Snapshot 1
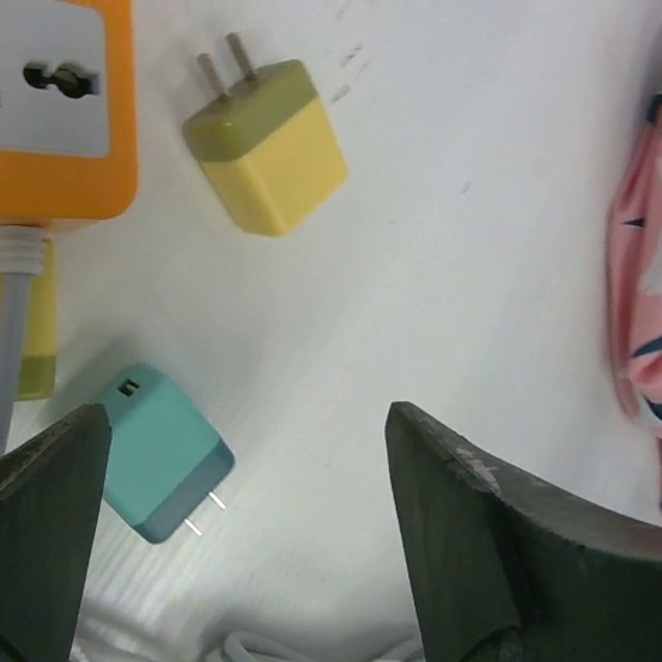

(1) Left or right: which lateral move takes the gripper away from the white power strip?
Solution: Right
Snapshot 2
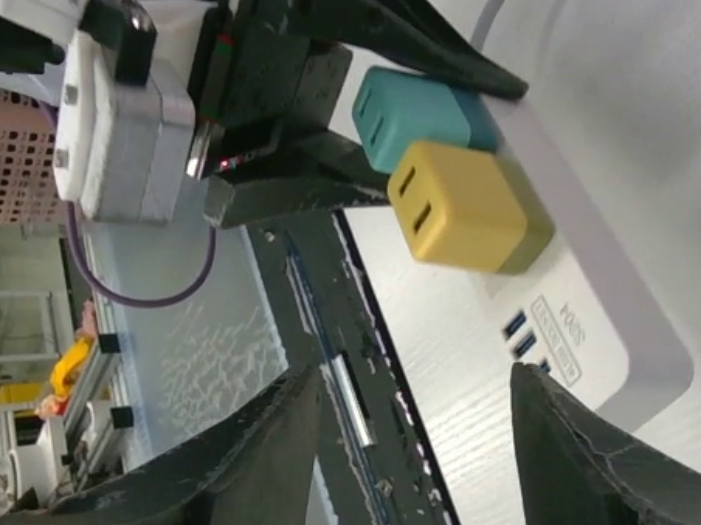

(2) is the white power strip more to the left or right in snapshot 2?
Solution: Right
